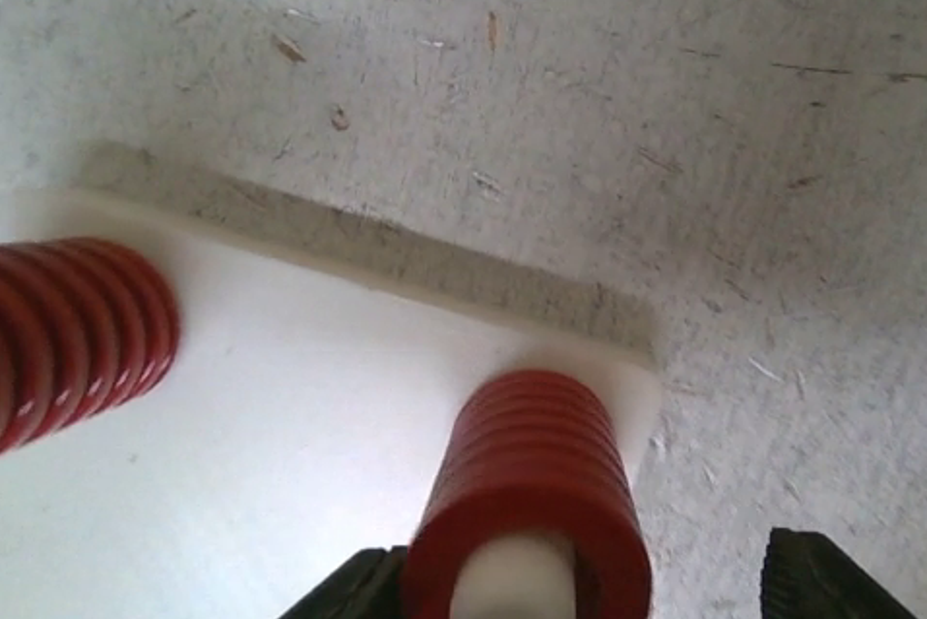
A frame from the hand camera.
the white peg separation from fingertips: 1.9 centimeters
sideways move to the large spring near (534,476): left 0.5 centimeters
